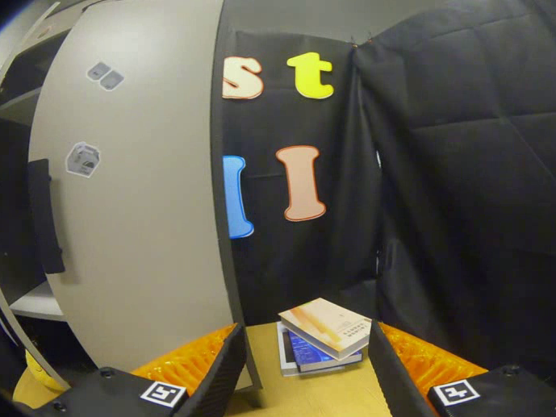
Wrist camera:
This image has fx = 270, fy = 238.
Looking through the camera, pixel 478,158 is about 49.2 cm away.
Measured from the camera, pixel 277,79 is 83.7 cm away.
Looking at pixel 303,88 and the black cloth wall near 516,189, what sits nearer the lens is the black cloth wall near 516,189.
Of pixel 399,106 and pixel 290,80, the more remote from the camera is pixel 290,80.
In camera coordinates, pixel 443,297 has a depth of 65.6 cm.
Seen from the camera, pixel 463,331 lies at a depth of 56.3 cm.
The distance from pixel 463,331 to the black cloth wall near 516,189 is 52.9 cm.
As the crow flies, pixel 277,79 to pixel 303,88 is 10.6 cm.
